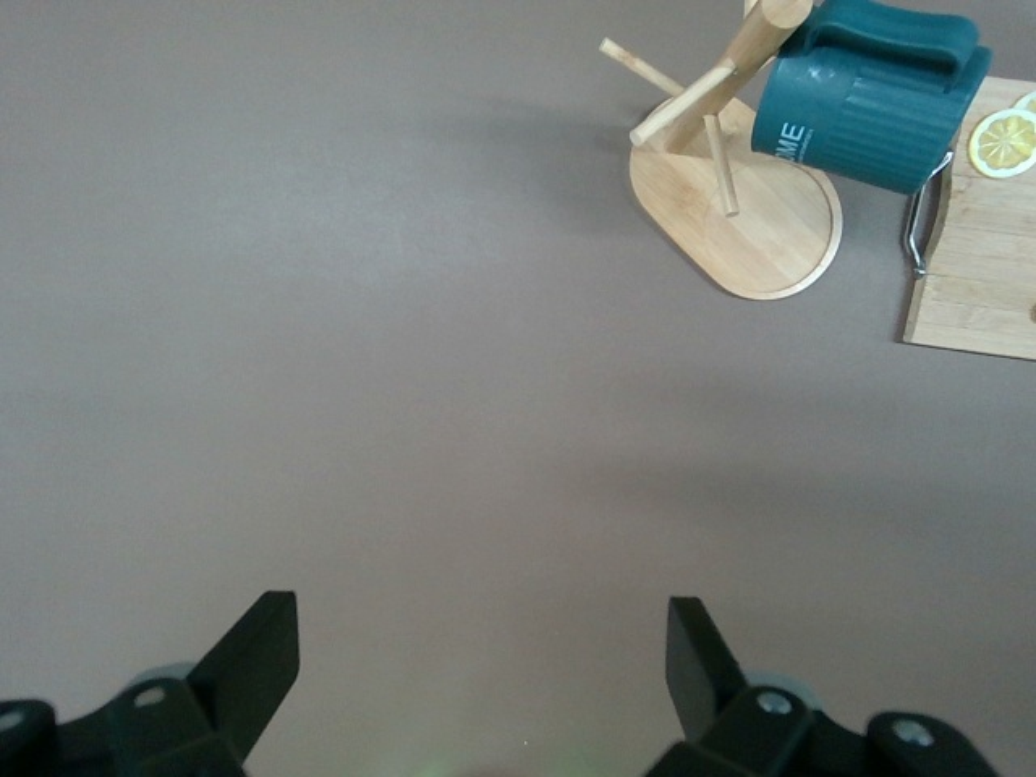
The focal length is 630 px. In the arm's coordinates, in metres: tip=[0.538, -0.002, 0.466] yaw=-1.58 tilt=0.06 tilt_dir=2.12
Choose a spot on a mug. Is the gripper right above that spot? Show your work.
Mug: pixel (871, 84)
Going straight down, the gripper lands at: (538, 400)
Gap right in the picture ≈ 0.182 m
Gap up in the picture ≈ 0.198 m
Picture right, in the arm's axes = (cos(yaw), sin(yaw)) = (cos(-1.58), sin(-1.58)) = (-0.009, -1.000)
Picture up, in the arm's axes = (-sin(yaw), cos(yaw)) = (1.000, -0.009)
Move = gap right × picture right + gap up × picture up = 0.182 × (-0.009, -1.000) + 0.198 × (1.000, -0.009) = (0.196, -0.184) m
Goal = tip + move = (0.538, -0.002) + (0.196, -0.184) = (0.734, -0.186) m
Distance to move = √(0.196² + (-0.184)²) = 0.269 m
Lined up (within 0.02 m)? 0.269 ≥ 0.02, so no
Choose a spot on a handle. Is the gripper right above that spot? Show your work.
Handle: pixel (941, 41)
Going straight down, the gripper lands at: (538, 400)
Gap right in the picture ≈ 0.200 m
Gap up in the picture ≈ 0.207 m
Picture right, in the arm's axes = (cos(yaw), sin(yaw)) = (cos(-1.58), sin(-1.58)) = (-0.009, -1.000)
Picture up, in the arm's axes = (-sin(yaw), cos(yaw)) = (1.000, -0.009)
Move = gap right × picture right + gap up × picture up = 0.200 × (-0.009, -1.000) + 0.207 × (1.000, -0.009) = (0.205, -0.202) m
Goal = tip + move = (0.538, -0.002) + (0.205, -0.202) = (0.743, -0.204) m
Distance to move = √(0.205² + (-0.202)²) = 0.288 m
Lined up (within 0.02 m)? 0.288 ≥ 0.02, so no
